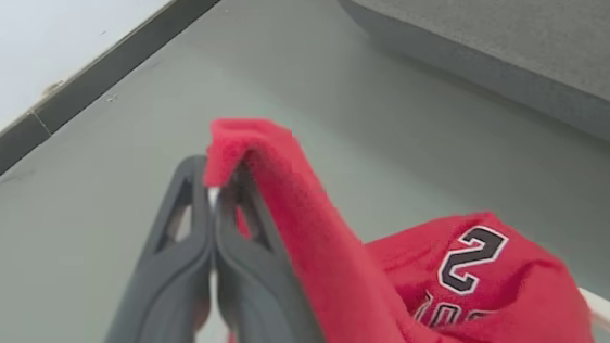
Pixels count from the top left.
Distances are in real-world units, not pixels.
Checking: how far is the point at x=102, y=261 from the point at x=98, y=159? No need to be exact. Tell me briefly. -> Best guess: 5 inches.
Next: the point at x=102, y=261 or the point at x=269, y=79, which is closer to the camera? Answer in a sentence. -> The nearer one is the point at x=102, y=261.
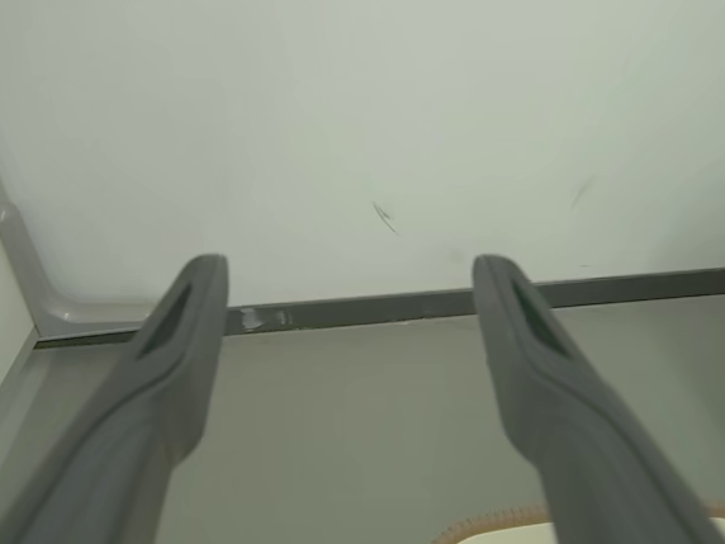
Checking: how far is the point at x=254, y=329 from the point at x=208, y=43? No need to be exact. Tell me briefly. -> Best guess: 17 inches.
Next: the point at x=254, y=329 or the point at x=208, y=43, which is closer to the camera? Answer in a sentence. -> The nearer one is the point at x=208, y=43.
